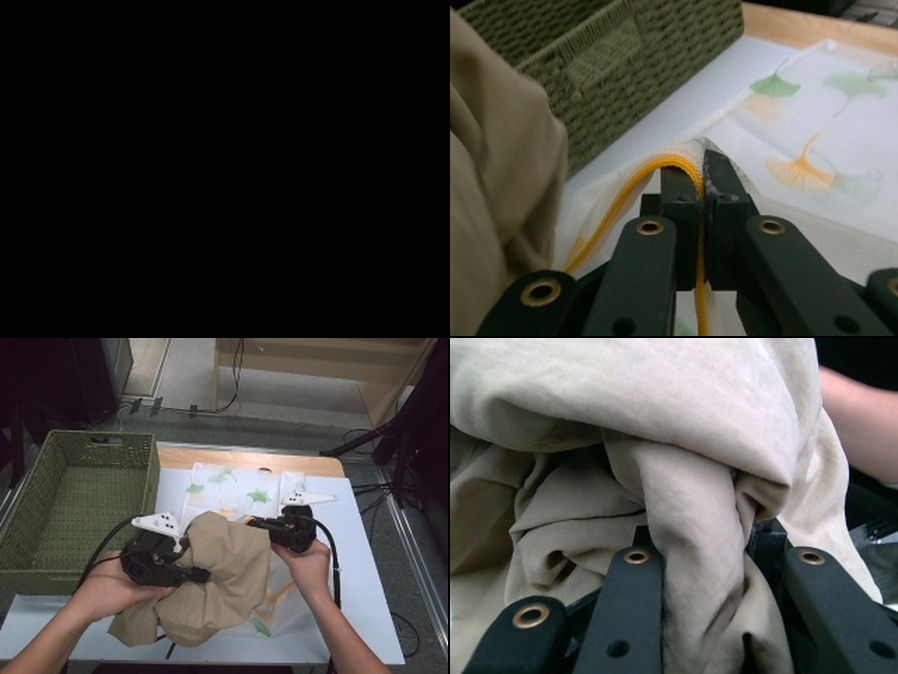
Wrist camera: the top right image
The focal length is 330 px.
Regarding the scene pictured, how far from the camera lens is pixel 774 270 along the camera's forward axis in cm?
5.9

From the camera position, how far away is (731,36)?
1.318 ft

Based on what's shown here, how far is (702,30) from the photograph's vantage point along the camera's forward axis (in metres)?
0.368

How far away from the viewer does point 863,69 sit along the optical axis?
31.6cm

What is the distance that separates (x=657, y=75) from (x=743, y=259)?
0.302m

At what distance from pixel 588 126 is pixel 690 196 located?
257 mm

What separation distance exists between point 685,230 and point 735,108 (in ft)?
0.881

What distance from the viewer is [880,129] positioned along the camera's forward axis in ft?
0.878

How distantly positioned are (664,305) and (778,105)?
0.976 feet

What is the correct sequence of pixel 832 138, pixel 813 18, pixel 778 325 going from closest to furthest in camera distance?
1. pixel 778 325
2. pixel 832 138
3. pixel 813 18

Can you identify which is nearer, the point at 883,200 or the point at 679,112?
the point at 883,200

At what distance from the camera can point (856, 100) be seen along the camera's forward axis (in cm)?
29.4

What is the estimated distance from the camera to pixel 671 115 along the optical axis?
35.3cm

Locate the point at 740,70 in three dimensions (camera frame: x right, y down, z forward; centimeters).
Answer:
(7.6, -11.1, 36.9)

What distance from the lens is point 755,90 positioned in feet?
1.119

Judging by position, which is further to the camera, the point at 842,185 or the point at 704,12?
the point at 704,12

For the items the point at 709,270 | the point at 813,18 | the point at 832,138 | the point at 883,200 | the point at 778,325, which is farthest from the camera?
the point at 813,18

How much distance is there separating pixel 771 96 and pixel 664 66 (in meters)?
0.118

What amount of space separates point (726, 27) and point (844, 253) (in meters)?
0.291

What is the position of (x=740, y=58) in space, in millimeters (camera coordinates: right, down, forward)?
(79, -130, 385)

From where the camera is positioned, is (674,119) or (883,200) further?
(674,119)

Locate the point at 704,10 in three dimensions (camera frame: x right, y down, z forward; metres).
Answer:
(0.034, -0.175, 0.357)

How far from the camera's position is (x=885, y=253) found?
20.7 cm
